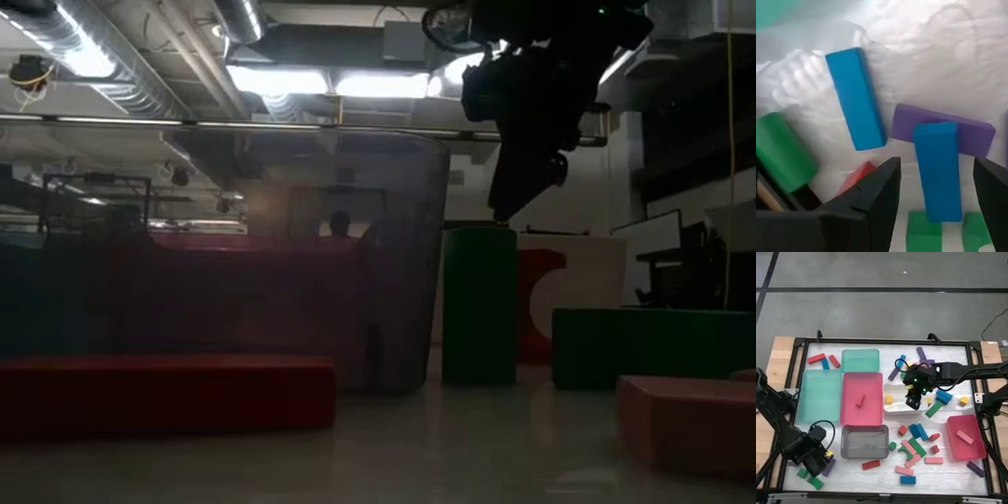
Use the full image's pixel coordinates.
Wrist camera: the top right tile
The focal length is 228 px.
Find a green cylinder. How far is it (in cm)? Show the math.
Position in the image: (778, 151)
Edges: (756, 120), (806, 184)
Apparent size = √((806 - 756)² + (184 - 120)²) = 81 px
Actual size ≈ 6.2 cm
Depth = focal length · actual size / apparent size = 228 · 6.2 / 81 = 17.5 cm
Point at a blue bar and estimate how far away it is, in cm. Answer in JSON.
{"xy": [937, 170], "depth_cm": 16.5}
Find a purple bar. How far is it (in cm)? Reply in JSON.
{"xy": [977, 133], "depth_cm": 16.9}
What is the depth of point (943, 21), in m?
0.159
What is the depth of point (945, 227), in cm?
21.6
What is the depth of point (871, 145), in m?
0.178
